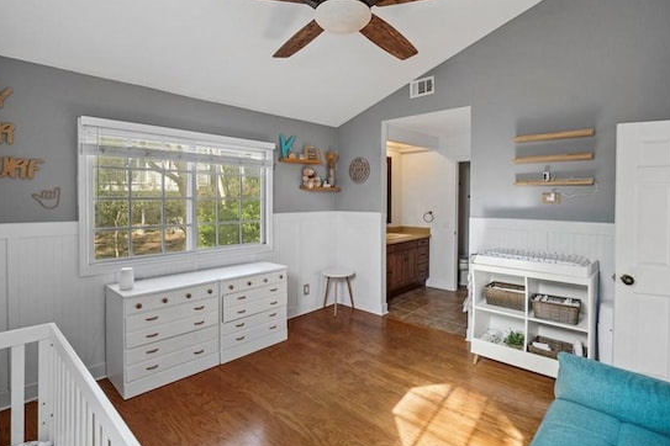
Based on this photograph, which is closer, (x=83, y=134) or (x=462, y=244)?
(x=83, y=134)

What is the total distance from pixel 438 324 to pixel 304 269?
5.75 ft

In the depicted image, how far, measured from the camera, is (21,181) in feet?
8.08

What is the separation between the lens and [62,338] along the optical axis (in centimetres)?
168

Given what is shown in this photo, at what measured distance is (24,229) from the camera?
248 cm

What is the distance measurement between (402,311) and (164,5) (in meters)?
4.07

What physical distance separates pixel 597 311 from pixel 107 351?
13.3ft

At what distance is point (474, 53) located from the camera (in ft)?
11.6

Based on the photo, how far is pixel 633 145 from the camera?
2473 millimetres

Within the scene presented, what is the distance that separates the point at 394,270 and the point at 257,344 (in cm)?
232

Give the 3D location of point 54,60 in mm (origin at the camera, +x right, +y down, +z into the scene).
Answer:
(-2068, -1199, 2492)

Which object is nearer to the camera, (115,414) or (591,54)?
(115,414)

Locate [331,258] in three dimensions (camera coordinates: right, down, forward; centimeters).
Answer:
(-5, 48, 486)

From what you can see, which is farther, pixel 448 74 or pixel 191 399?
pixel 448 74

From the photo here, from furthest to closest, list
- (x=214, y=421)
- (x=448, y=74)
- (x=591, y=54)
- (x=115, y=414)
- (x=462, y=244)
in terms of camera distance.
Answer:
(x=462, y=244), (x=448, y=74), (x=591, y=54), (x=214, y=421), (x=115, y=414)

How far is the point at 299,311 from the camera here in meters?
4.46

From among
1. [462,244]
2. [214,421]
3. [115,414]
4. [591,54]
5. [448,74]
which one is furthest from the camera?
[462,244]

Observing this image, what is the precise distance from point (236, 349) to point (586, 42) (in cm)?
411

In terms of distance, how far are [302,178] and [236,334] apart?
2.05 meters

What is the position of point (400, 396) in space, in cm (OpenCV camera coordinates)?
(49, 131, 270)

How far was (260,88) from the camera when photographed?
348 cm

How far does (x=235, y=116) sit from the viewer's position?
3.70 m

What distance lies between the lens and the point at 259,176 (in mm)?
4055
